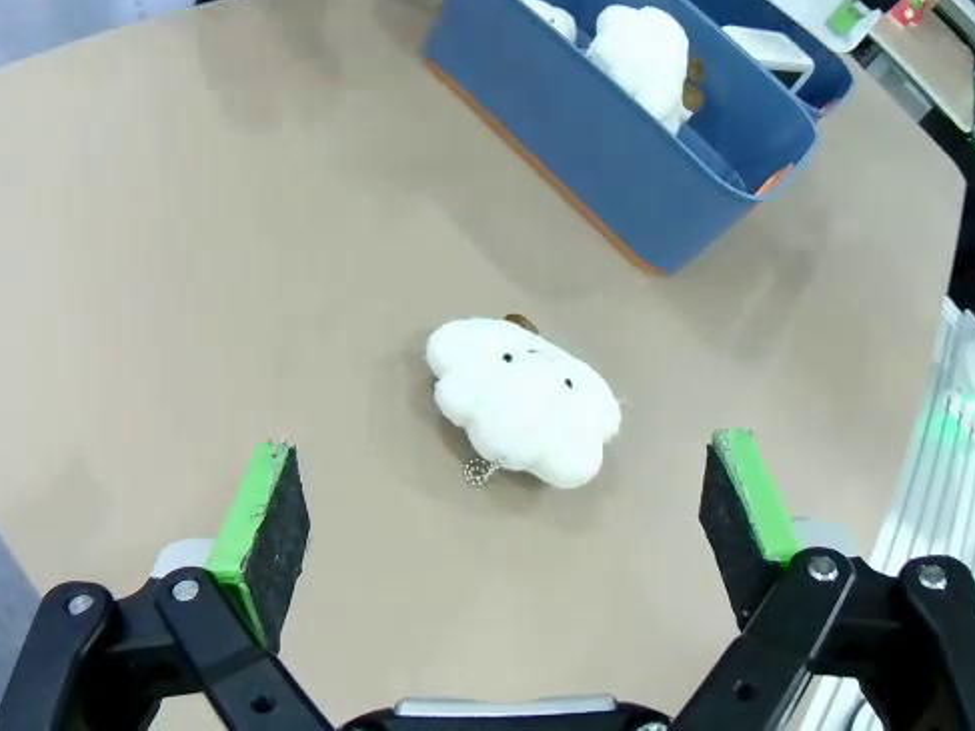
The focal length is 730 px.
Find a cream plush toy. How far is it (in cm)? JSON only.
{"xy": [523, 399], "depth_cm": 32.6}
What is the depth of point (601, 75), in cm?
43.7
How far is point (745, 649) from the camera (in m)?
0.079
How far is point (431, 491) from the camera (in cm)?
33.0
